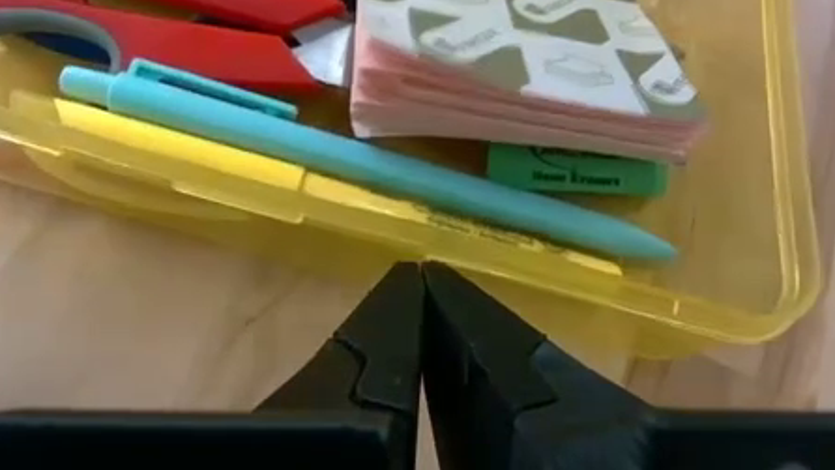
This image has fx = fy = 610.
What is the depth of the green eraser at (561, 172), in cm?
14.7
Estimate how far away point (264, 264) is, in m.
0.138
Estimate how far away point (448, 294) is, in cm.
8.9
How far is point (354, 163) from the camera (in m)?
0.131
